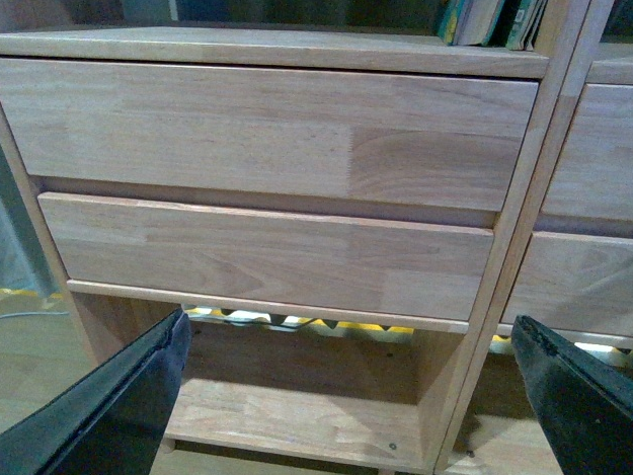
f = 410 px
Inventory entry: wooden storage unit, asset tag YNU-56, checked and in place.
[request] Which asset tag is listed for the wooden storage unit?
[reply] YNU-56
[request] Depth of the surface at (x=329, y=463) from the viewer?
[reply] 31.0 inches.
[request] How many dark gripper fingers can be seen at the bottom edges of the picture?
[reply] There are two dark gripper fingers.
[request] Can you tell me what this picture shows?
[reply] A light wooden shelving unit with wide plain panels that look like drawer fronts, an open shelf near the floor and some upright items on top, seen between two dark gripper fingers.
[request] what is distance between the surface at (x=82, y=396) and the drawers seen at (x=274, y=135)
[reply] 14.5 inches.
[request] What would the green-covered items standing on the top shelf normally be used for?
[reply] Probably reading, as they look like books
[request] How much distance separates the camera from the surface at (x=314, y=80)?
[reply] 15.0 inches.
